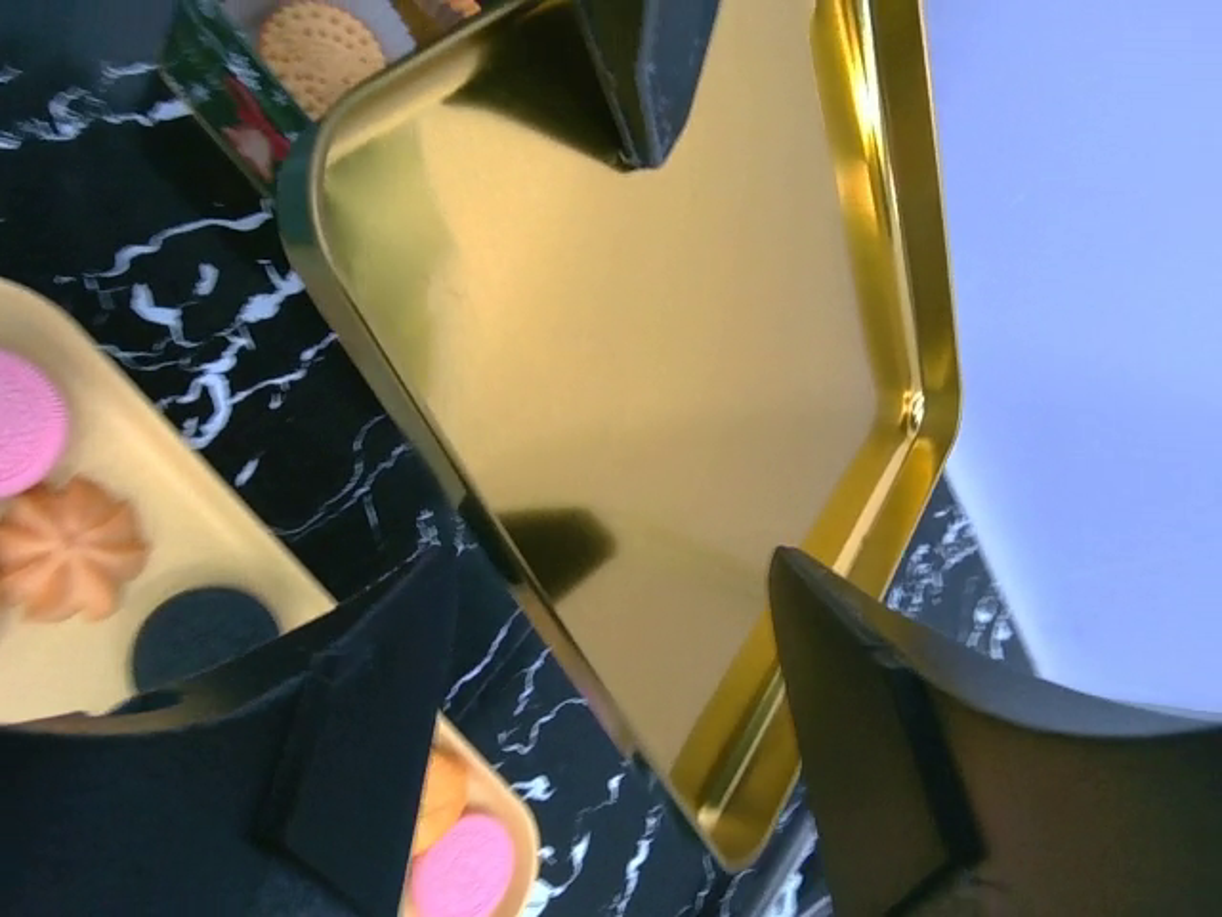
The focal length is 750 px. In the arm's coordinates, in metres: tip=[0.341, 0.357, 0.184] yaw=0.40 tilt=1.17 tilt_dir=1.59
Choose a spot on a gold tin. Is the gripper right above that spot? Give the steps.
Gold tin: pixel (676, 371)
Going straight down, the gripper lands at: (606, 564)
Gap right in the picture ≈ 0.015 m
Gap up in the picture ≈ 0.041 m
Picture right, in the arm's axes = (cos(yaw), sin(yaw)) = (cos(0.40), sin(0.40)) = (0.921, 0.389)
Picture up, in the arm's axes = (-sin(yaw), cos(yaw)) = (-0.389, 0.921)
Move = gap right * picture right + gap up * picture up = 0.015 * (0.921, 0.389) + 0.041 * (-0.389, 0.921) = (-0.002, 0.044) m
Goal = tip + move = (0.341, 0.357) + (-0.002, 0.044) = (0.339, 0.401) m
Distance to move = sqrt((-0.002)^2 + 0.044^2) = 0.044 m
Lined up (within 0.02 m)? 0.044 >= 0.02, so no
